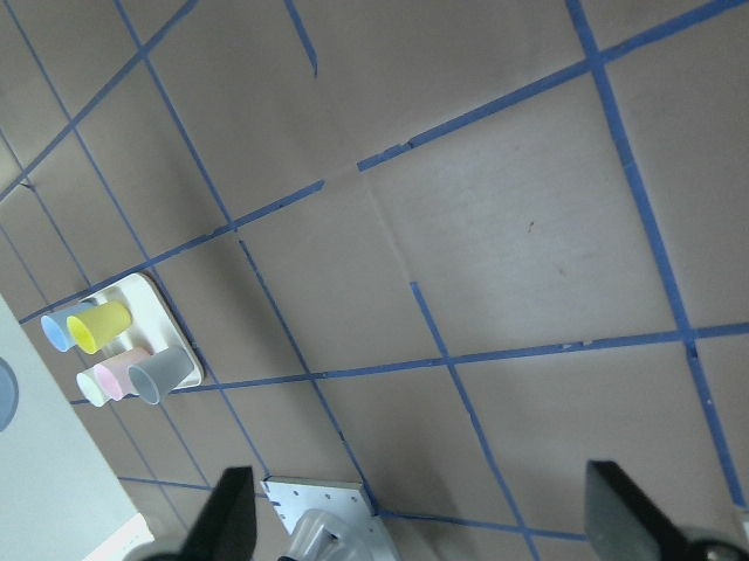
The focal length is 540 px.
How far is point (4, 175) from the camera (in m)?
1.04
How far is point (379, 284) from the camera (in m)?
0.63
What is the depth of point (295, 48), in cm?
55.3
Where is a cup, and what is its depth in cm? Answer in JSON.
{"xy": [155, 376], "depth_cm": 87.5}
